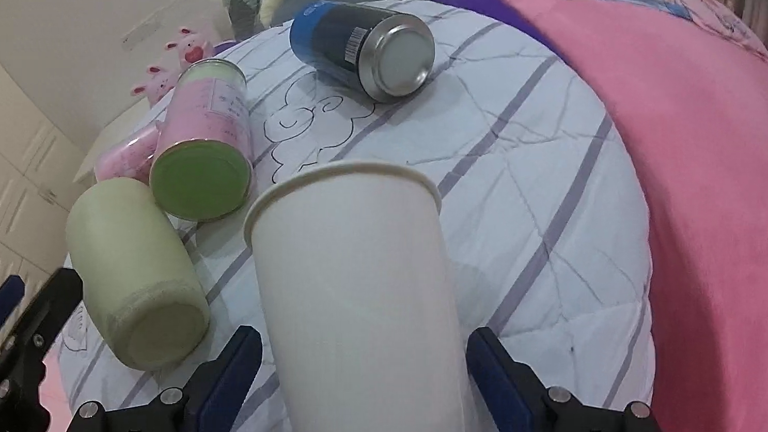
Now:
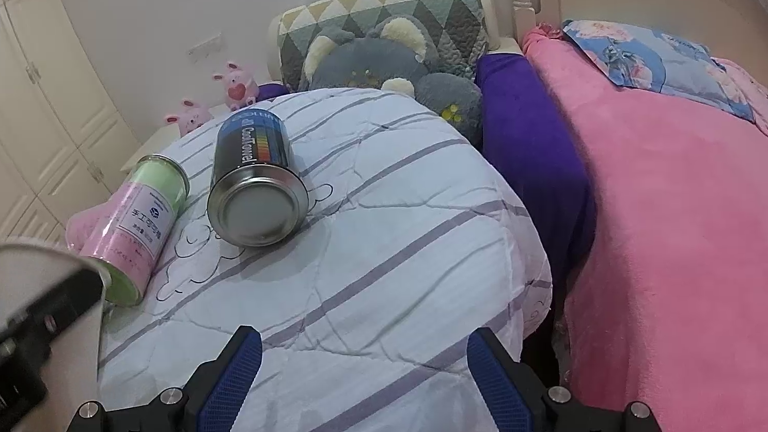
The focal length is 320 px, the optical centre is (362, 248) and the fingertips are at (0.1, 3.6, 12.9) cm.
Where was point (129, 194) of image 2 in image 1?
[202, 87]
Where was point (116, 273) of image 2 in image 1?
[228, 153]
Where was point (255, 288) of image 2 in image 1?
[420, 125]
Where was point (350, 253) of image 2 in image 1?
[490, 86]
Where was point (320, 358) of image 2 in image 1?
[529, 149]
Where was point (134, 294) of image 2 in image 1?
[244, 185]
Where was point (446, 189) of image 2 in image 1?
[525, 47]
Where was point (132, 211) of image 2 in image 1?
[219, 97]
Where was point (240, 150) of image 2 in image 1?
[368, 11]
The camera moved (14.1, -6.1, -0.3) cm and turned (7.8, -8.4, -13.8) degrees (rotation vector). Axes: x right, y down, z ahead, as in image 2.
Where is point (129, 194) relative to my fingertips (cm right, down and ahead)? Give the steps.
Match in image 1: (202, 87)
Lens distortion: too large to triangulate
Depth ≈ 21.5 cm
Right of the camera ≈ -19.8 cm
Down from the camera ≈ -4.6 cm
Offset = (right, down, depth) − fingertips = (-19.8, -4.6, 21.5) − (0.1, 3.6, 12.9) = (-19.9, -8.2, 8.6) cm
Is that point where the fingertips would close? no
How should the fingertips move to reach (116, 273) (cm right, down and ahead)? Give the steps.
Match in image 1: (228, 153)
Lens distortion: too large to triangulate
Depth ≈ 18.2 cm
Right of the camera ≈ -18.0 cm
Down from the camera ≈ 1.8 cm
Offset = (right, down, depth) − fingertips = (-18.0, 1.8, 18.2) − (0.1, 3.6, 12.9) = (-18.1, -1.8, 5.3) cm
Is that point where the fingertips would close? no
